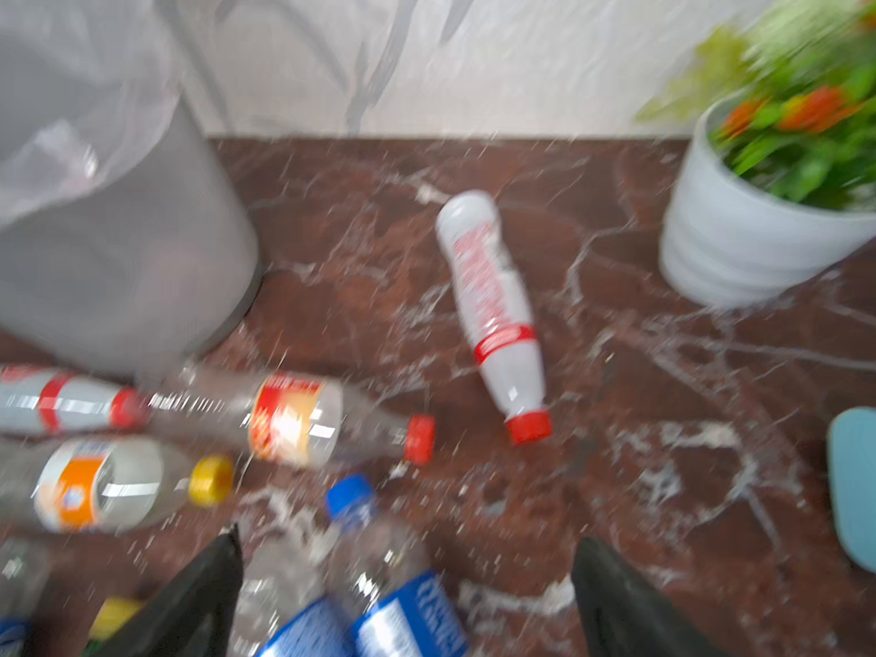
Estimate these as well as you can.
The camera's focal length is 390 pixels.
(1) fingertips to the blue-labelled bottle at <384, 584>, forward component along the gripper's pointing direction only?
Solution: about 74 mm
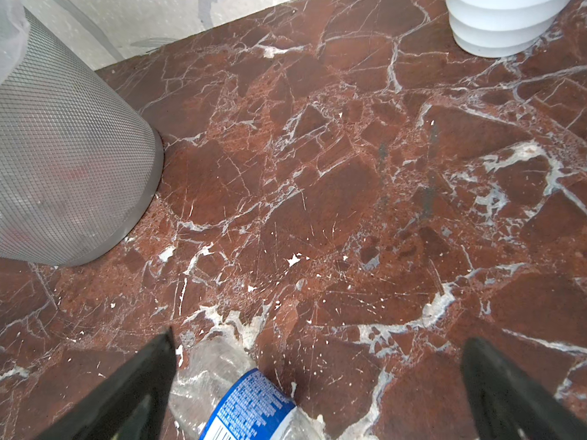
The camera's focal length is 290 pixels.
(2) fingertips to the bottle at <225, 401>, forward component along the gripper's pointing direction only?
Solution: about 57 mm
